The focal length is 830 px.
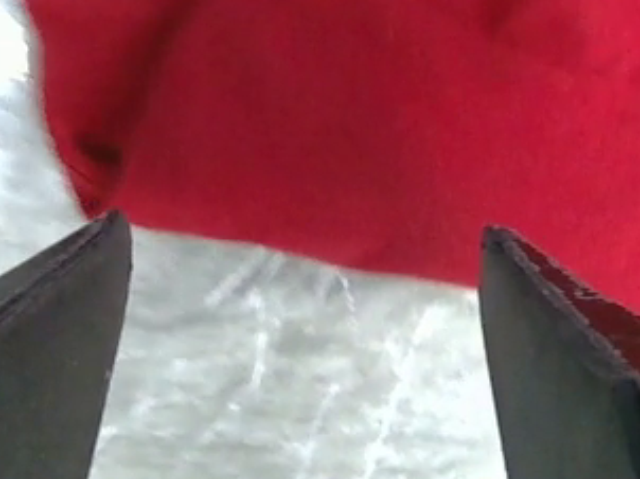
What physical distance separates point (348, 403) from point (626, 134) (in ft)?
0.389

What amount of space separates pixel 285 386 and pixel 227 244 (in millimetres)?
55

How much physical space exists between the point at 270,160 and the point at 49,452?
108mm

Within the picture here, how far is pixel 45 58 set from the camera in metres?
0.189

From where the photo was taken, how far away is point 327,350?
0.256m

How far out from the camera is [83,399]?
0.127 metres

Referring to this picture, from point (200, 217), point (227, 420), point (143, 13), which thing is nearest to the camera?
point (143, 13)

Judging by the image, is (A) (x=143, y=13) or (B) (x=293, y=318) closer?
(A) (x=143, y=13)

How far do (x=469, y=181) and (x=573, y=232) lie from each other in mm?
42

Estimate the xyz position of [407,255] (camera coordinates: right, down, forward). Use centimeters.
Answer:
(2.4, 0.4, 23.2)

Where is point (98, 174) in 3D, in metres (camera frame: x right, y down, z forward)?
(-0.054, -0.016, 0.203)

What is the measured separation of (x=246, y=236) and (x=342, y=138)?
0.035 m

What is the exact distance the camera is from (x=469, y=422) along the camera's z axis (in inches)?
11.23

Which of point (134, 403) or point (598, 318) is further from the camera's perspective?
point (134, 403)

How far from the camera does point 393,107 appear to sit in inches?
8.21

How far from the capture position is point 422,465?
0.291m

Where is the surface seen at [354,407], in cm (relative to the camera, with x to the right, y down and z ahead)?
(1.1, 5.3, 27.0)

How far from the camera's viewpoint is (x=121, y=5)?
18.3 centimetres

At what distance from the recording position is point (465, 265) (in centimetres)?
23.8

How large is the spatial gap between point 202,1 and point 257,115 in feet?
0.101

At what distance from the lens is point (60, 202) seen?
0.213 metres

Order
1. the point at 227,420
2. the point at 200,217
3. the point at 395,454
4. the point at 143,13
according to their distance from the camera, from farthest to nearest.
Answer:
the point at 395,454
the point at 227,420
the point at 200,217
the point at 143,13

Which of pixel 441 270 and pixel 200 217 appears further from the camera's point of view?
pixel 441 270
